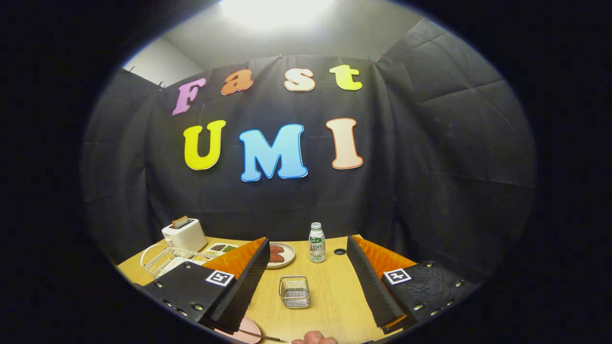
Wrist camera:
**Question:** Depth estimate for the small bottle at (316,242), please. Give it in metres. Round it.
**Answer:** About 0.51 metres.

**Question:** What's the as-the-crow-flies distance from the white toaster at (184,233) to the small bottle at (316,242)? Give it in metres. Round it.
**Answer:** About 0.56 metres.

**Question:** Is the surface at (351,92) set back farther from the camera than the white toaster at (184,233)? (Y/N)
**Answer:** Y.

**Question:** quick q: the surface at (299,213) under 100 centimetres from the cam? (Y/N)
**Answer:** Y.

